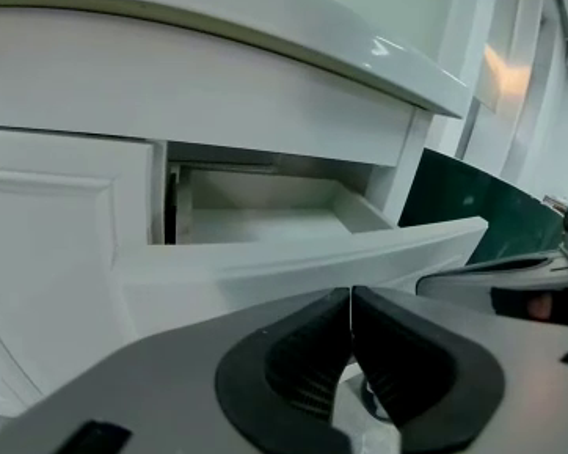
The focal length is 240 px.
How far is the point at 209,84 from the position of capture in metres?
0.167

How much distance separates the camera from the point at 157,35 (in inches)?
5.26

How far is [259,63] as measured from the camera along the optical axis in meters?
0.168

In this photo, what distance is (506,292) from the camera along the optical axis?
8.8cm

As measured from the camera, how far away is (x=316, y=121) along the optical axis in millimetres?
215

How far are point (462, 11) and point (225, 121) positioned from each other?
147.1 centimetres

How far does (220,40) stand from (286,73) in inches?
2.43

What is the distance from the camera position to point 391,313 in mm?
83

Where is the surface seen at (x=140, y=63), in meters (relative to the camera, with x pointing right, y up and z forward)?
(-0.112, 0.109, 0.142)

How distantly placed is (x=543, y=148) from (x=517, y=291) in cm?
367.6

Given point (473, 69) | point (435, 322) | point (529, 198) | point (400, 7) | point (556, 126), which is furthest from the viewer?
point (556, 126)

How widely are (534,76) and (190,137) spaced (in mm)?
3133

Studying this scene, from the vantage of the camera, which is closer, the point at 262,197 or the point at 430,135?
the point at 262,197

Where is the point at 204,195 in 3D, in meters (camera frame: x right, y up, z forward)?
(-0.105, 0.039, 0.316)

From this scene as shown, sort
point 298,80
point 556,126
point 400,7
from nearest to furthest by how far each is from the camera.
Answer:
point 298,80
point 400,7
point 556,126

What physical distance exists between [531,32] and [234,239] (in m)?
2.574

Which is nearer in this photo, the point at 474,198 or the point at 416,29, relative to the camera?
the point at 474,198

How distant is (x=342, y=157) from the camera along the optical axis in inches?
9.86

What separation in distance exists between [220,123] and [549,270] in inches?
9.91

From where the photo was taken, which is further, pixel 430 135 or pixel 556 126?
pixel 556 126

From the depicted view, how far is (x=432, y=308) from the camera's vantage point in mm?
80

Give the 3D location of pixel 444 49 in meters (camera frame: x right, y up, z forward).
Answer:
(0.819, 0.935, 0.821)

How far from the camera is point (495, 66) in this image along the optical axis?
1.023 meters
